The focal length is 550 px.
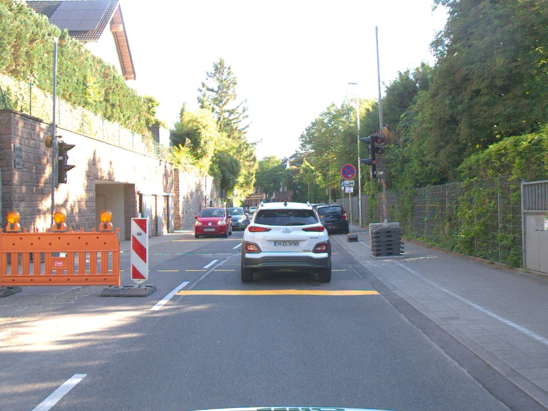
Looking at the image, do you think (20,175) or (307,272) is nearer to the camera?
(307,272)

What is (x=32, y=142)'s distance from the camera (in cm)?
1540

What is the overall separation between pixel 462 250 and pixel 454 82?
477 centimetres

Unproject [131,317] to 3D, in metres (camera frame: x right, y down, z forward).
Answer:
(-1.96, 1.47, 7.61)

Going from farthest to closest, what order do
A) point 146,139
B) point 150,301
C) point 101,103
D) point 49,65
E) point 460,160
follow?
point 146,139, point 101,103, point 49,65, point 460,160, point 150,301

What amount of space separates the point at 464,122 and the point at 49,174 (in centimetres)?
1257

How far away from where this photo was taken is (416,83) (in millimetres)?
23716

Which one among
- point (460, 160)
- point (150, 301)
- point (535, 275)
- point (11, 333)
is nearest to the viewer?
point (11, 333)

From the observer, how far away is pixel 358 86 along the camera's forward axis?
34401mm

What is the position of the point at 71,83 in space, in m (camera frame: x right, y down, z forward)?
(-7.63, -4.39, 20.79)

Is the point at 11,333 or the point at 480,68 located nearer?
the point at 11,333

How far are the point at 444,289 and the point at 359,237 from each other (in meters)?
14.4

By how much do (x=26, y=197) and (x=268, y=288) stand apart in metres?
8.46

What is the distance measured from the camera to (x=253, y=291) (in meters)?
9.97

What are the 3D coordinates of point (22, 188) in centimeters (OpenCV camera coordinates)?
(-678, -44, 1490)

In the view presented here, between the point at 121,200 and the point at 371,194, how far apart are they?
13.8 m

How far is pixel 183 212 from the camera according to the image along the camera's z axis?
35.4 meters

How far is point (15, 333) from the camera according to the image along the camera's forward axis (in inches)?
263

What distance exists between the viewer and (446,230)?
55.2 ft

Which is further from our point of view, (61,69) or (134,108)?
(134,108)

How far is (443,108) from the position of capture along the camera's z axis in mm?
15784

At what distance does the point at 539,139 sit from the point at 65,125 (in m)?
15.5

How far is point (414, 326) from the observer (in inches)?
273
